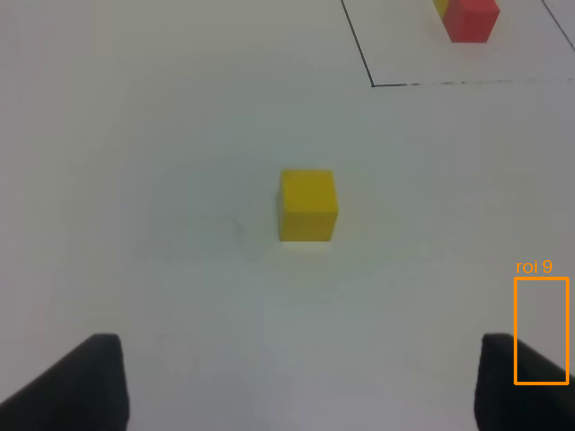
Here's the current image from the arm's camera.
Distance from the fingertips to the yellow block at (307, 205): 24.3 centimeters.
